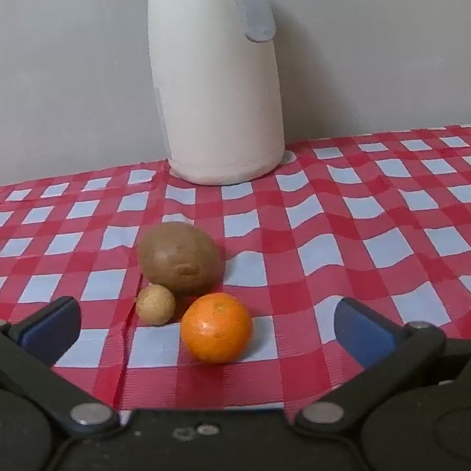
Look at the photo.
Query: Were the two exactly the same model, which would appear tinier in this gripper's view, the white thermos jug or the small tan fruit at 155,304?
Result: the white thermos jug
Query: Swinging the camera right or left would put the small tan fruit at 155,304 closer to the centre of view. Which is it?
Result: left
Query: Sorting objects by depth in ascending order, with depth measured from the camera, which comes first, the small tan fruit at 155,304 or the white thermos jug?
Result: the small tan fruit
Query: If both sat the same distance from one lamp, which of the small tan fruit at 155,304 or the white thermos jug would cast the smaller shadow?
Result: the small tan fruit
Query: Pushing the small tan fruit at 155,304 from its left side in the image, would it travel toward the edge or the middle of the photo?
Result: the middle
